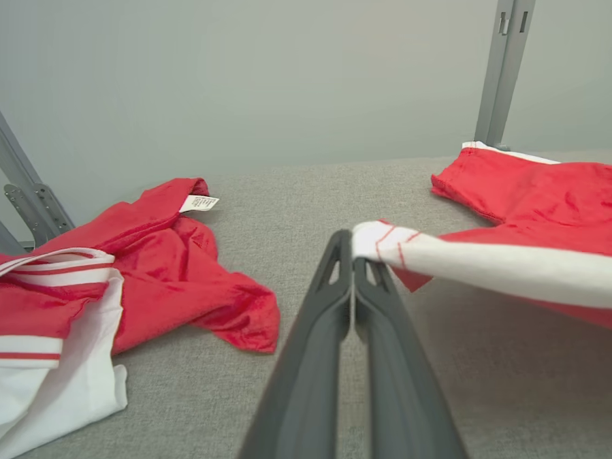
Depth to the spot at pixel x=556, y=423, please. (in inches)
6.2 inches.
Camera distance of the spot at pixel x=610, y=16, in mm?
499 millimetres.
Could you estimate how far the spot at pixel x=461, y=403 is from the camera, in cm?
17.3 centimetres.
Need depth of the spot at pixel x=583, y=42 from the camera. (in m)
0.530 metres.
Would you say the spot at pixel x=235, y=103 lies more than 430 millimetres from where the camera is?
Yes.
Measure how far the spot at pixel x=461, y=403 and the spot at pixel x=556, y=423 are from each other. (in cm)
4.8 centimetres.
